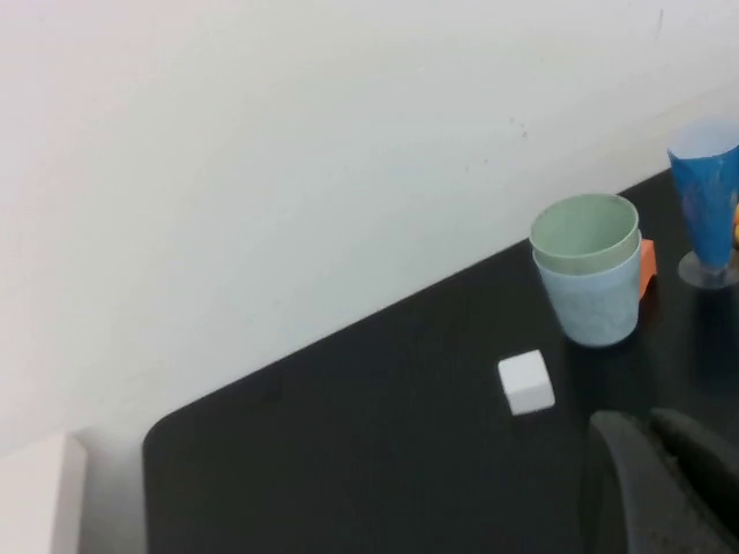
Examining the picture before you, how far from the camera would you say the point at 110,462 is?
702mm

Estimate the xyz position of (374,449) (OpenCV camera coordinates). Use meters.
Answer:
(0.002, 0.135, 0.571)

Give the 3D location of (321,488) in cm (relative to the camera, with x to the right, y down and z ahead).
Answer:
(-4.0, 16.2, 55.6)

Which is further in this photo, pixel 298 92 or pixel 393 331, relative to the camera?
pixel 393 331

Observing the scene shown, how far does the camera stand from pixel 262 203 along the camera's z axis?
613mm

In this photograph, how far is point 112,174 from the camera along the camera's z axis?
555mm

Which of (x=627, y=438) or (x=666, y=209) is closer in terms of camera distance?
(x=627, y=438)

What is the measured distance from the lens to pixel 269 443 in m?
0.616

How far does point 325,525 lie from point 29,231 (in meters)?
0.324

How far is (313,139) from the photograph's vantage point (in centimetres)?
59.7

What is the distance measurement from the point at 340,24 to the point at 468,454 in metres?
0.348

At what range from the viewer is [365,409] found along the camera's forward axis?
2.002 feet

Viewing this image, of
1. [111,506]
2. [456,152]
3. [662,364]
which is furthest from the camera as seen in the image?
[111,506]

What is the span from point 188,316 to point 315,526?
0.756 feet

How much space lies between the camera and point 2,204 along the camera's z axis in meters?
0.538

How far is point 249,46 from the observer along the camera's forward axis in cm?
54.1

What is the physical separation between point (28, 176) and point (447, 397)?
1.219 ft

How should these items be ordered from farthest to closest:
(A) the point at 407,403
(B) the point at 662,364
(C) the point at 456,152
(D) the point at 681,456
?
(C) the point at 456,152, (A) the point at 407,403, (B) the point at 662,364, (D) the point at 681,456

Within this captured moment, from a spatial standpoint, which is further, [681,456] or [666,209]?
[666,209]

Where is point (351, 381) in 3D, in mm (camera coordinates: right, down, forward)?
(-18, 90, 644)

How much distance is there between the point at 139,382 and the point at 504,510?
36.4 cm

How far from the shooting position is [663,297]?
60.0cm

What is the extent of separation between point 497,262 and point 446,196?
0.092 meters
